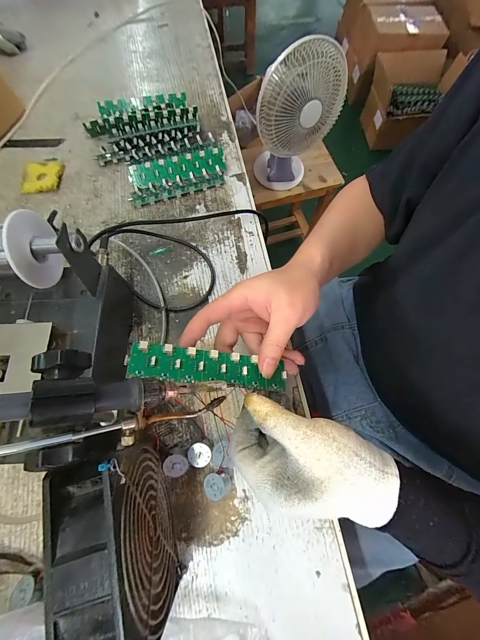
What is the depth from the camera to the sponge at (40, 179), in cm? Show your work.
Opposite edges: (23, 176), (62, 176)
Physical size across the line of sight ≈ 6.0 cm
Apparent size = 62 - 23 = 39 px
Focal length ≈ 260 px
Distance = focal length · physical size / apparent size = 260 · 6.0 / 39 = 40.0 cm
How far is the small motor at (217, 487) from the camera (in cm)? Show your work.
Opposite edges: (217, 473), (217, 502)
Physical size across the line of sight ≈ 2.8 cm
Apparent size = 502 - 473 = 29 px
Distance = focal length · physical size / apparent size = 260 · 2.8 / 29 = 25.1 cm
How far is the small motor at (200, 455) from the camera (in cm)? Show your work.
Opposite edges: (199, 442), (199, 468)
Physical size across the line of sight ≈ 2.6 cm
Apparent size = 468 - 442 = 26 px
Distance = focal length · physical size / apparent size = 260 · 2.6 / 26 = 26.0 cm
